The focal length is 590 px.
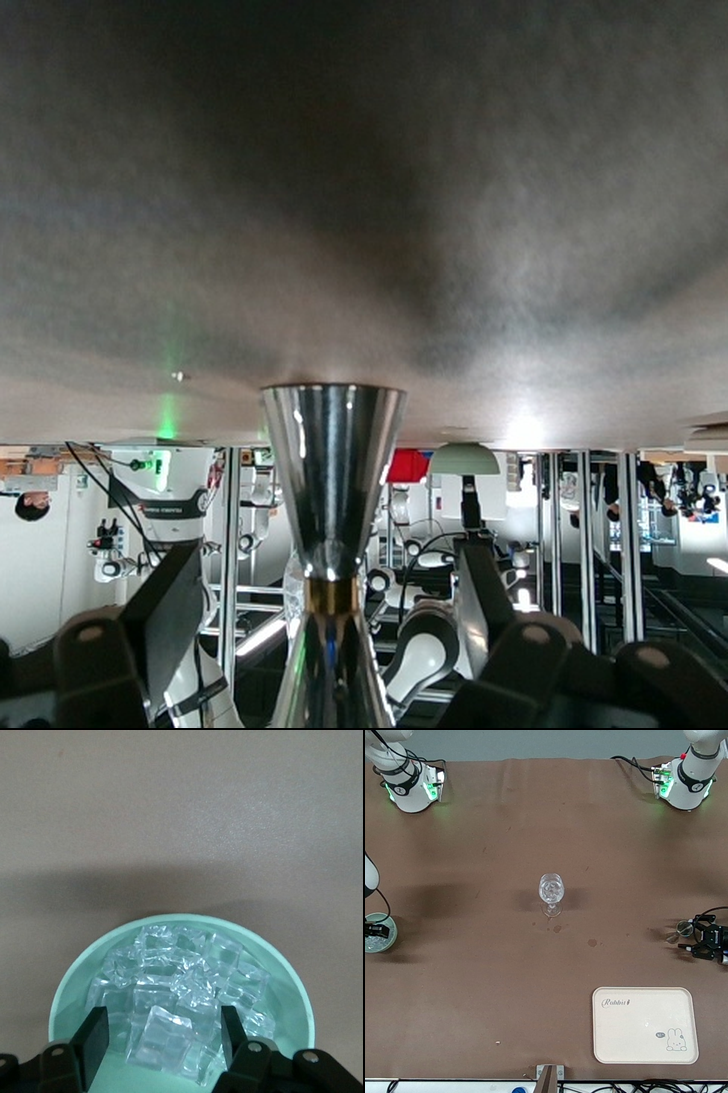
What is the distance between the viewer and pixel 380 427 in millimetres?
151

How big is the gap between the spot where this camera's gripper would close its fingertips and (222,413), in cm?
16.4

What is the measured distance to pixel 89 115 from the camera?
3.6cm

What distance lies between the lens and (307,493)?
149mm

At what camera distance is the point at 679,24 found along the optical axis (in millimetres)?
28

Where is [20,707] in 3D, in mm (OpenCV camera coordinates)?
(-60, 60, 101)

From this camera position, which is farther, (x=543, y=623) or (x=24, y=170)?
(x=543, y=623)

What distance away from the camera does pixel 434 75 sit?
32mm

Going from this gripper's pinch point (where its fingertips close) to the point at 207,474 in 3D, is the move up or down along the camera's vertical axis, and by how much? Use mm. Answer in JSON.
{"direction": "down", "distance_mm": 157}

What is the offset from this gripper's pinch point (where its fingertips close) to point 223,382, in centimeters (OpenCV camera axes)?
(-3.0, -5.9, 0.4)

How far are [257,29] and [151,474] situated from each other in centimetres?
118.4

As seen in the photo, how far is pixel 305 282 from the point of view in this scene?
0.070 metres

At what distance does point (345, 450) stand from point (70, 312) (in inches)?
3.08

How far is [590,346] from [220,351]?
0.070 m

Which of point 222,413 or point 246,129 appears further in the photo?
point 222,413

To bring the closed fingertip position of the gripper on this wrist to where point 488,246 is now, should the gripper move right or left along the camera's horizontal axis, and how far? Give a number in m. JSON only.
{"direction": "right", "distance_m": 0.022}

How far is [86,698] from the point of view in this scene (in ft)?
0.283

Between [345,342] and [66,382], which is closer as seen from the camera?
[345,342]

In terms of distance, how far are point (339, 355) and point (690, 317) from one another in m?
0.062

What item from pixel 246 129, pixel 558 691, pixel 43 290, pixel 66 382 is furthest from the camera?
pixel 66 382

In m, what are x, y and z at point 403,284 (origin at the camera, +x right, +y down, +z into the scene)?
(0.005, -0.009, 0.070)

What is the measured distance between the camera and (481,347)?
109mm

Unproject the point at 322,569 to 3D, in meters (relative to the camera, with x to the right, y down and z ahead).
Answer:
(-0.011, 0.052, 0.147)

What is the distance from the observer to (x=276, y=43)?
0.098 ft

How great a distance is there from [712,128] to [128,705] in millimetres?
98

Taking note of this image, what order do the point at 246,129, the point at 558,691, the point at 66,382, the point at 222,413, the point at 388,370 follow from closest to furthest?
the point at 246,129
the point at 558,691
the point at 388,370
the point at 66,382
the point at 222,413

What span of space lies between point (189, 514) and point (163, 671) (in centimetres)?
107.2
